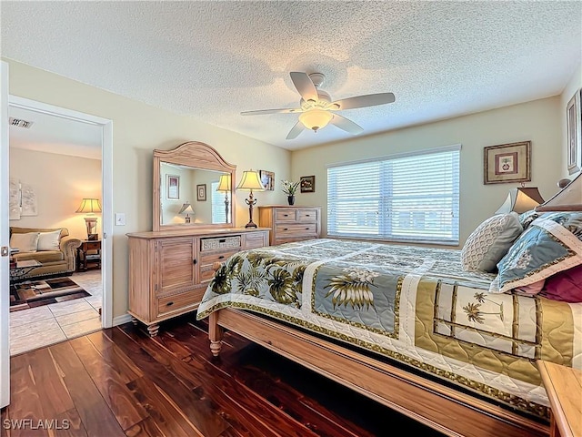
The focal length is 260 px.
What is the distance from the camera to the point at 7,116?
1541mm

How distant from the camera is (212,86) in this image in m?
2.46

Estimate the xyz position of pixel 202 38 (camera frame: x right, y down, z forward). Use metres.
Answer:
(-0.61, -1.24, 1.77)

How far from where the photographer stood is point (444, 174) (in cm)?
338

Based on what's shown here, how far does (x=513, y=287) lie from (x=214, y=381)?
180 cm

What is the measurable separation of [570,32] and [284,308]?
263cm

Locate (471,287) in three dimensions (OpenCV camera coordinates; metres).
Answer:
(0.83, 0.31, 1.18)

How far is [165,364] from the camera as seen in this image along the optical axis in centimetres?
195

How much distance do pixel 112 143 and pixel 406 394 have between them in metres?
3.16

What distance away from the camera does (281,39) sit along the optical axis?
1.76 metres

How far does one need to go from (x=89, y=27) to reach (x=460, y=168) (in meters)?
3.84

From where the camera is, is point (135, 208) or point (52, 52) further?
point (135, 208)

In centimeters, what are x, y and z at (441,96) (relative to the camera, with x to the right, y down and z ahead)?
(155, -126, 264)

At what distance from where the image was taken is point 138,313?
2.51 metres

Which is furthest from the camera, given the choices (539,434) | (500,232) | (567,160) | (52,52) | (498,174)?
(498,174)

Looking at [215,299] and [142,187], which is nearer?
[215,299]

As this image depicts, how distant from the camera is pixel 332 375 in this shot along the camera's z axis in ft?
4.92

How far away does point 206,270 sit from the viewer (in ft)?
9.36

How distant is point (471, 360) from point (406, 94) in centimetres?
243

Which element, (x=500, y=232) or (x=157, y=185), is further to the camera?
(x=157, y=185)

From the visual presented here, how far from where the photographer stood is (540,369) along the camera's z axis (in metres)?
0.87

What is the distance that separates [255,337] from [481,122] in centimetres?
345

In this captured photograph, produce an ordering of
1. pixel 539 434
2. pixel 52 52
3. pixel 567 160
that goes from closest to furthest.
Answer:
pixel 539 434
pixel 52 52
pixel 567 160
